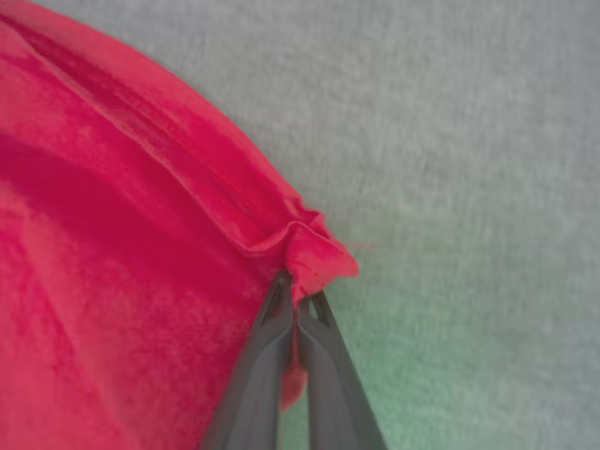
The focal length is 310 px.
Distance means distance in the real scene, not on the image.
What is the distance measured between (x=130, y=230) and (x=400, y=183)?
0.085 metres

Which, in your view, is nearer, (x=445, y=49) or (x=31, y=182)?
(x=31, y=182)

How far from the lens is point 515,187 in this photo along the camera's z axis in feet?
0.353

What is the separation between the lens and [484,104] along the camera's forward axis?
109 mm

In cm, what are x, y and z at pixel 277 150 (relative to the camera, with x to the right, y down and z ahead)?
(-0.7, -2.3, 9.9)

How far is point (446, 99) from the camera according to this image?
10.8cm

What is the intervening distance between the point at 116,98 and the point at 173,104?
0.060ft

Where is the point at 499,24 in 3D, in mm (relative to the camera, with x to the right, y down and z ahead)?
(74, -75, 115)

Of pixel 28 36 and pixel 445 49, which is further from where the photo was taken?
pixel 445 49

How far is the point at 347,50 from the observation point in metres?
0.105

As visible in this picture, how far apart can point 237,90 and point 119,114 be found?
36 mm

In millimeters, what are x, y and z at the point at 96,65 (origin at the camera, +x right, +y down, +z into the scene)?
(-61, -48, 90)

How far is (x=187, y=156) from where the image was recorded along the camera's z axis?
0.301ft

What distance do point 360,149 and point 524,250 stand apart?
0.215ft

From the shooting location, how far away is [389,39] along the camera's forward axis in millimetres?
108

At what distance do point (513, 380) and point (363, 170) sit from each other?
0.086 m

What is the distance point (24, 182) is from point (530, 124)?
0.550 feet

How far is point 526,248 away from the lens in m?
0.107

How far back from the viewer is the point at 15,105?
8.9 centimetres

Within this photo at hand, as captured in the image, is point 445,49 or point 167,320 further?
point 445,49

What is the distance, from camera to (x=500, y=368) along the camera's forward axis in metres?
0.104
